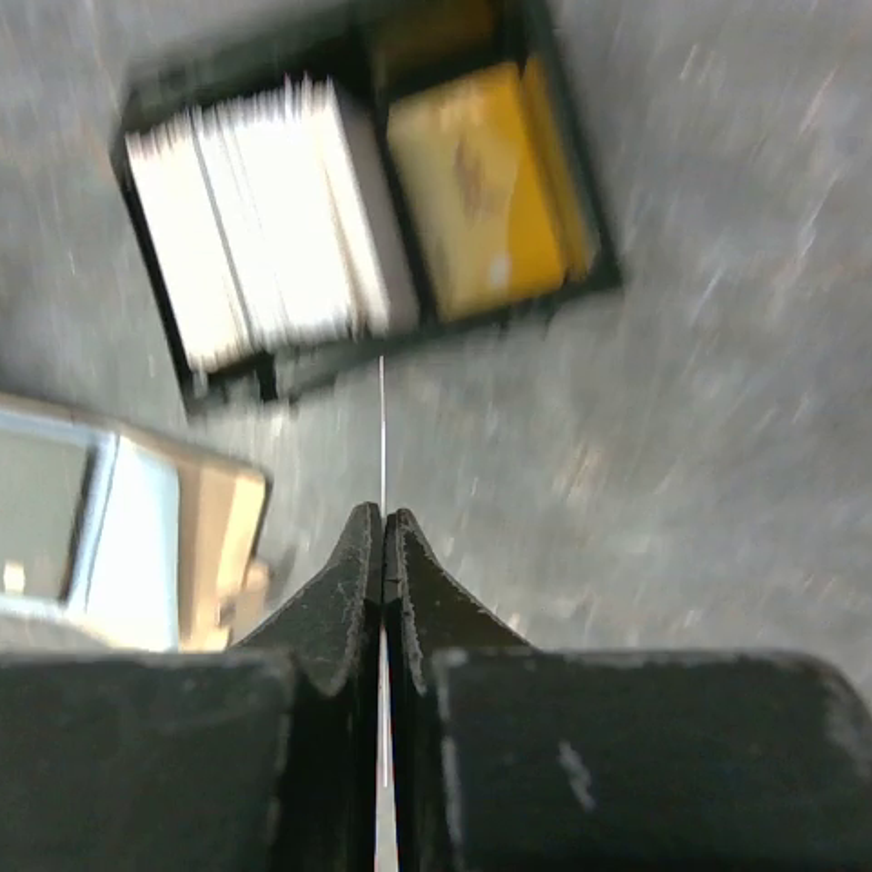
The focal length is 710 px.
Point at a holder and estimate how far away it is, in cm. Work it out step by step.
Position in the image: (197, 527)
Edges: (61, 614), (107, 416)
Apparent span = √((107 - 61)² + (614 - 416)²) = 203 px
Actual span ≈ 10.0 cm
Depth = focal length · actual span / apparent span = 710 · 10.0 / 203 = 35.0 cm
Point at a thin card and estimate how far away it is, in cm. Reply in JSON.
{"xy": [382, 427], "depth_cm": 32.2}
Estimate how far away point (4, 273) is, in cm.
34.5
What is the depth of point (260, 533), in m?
0.34
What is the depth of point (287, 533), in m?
0.34
